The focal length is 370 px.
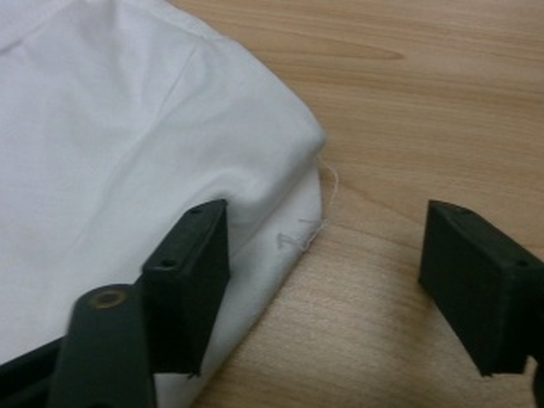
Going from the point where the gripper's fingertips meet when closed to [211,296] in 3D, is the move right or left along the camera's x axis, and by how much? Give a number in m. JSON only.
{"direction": "left", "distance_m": 0.028}

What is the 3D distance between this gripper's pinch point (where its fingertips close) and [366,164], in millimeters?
27

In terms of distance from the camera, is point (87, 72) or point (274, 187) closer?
point (274, 187)

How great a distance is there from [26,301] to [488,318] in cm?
11.6

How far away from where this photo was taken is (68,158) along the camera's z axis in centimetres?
12.3

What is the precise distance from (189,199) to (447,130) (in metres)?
0.092

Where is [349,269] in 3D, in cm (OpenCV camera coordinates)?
(2.3, 1.9, 10.8)

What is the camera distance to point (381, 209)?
0.379 feet

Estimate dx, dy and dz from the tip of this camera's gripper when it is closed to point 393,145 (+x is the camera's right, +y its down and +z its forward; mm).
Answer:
(26, -27, 13)

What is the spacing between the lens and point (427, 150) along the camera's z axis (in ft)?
0.405

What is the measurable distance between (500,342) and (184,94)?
10.4 centimetres

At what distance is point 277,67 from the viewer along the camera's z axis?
139 millimetres

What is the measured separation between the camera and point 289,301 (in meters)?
0.104

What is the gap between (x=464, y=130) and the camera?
126mm

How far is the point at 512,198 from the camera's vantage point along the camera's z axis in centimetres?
11.6

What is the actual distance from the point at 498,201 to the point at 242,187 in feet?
0.274

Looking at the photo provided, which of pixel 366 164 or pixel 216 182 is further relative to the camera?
pixel 366 164

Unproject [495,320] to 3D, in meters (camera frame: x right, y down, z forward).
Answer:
(0.040, 0.021, 0.063)

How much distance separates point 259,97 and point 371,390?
0.287ft

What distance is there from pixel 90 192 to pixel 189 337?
0.069m

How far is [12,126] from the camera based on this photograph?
0.128 meters

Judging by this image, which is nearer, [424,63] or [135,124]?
[135,124]

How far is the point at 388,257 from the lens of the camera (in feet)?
0.359

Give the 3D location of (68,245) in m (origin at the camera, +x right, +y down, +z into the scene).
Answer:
(-0.055, 0.011, 0.103)

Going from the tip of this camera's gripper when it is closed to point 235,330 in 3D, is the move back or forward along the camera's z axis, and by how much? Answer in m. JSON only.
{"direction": "back", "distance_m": 0.018}
